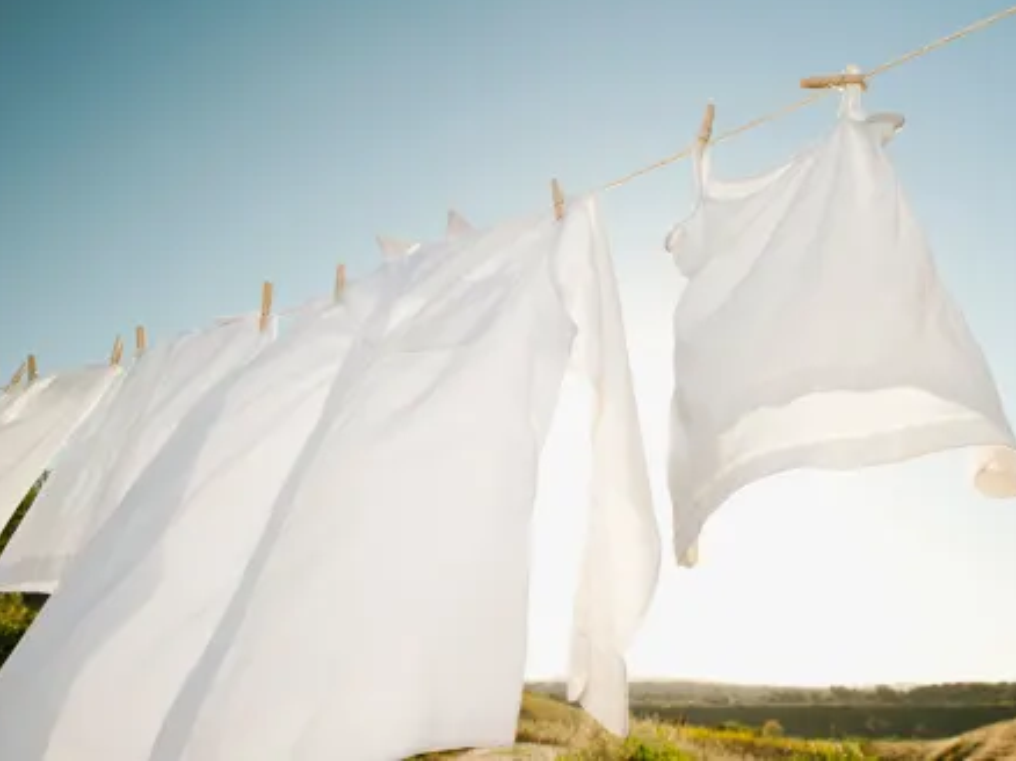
- Does the hanging laundry at pixel (817,332) have a width larger than 0.69 feet? Return a boolean.
- true
- Give the depth of the clothesline at pixel (873,73) relative to the camera. Use feet. Round it.
- 6 feet
